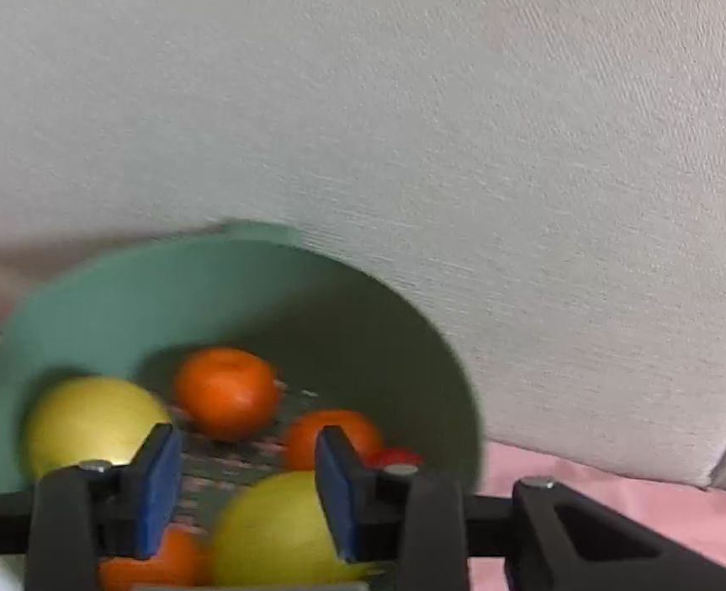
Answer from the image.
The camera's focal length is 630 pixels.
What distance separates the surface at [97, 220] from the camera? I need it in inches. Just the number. 12.0
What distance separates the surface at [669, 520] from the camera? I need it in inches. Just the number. 11.2
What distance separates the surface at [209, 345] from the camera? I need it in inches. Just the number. 12.0
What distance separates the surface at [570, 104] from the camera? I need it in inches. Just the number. 10.5
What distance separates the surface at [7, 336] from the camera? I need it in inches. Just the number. 8.8
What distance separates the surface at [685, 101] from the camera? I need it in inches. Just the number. 10.3
